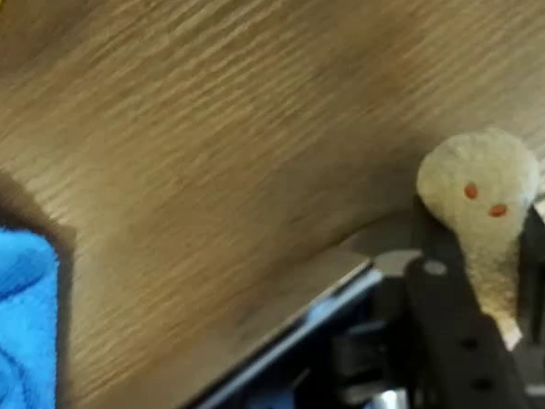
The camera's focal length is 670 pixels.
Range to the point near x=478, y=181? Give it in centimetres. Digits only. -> 13.8
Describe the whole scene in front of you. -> I'm looking at a brown surface with a wood grain. A bright blue fuzzy item is at the left edge, and some dark, partly shiny equipment is at the lower right. Beside that equipment is a pale, rounded object that narrows towards the bottom.
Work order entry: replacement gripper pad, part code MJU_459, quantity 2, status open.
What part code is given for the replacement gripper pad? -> MJU_459
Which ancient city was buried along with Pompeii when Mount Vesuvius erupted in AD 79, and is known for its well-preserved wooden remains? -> Herculaneum was buried along with Pompeii in that eruption.
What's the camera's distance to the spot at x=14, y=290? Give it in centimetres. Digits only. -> 23.1
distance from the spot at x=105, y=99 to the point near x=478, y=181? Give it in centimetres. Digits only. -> 11.3
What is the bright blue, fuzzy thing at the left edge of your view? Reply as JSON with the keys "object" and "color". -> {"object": "soft, fuzzy fabric, possibly a towel or cloth", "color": "blue"}
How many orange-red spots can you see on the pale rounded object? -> There are two orange-red spots on it.
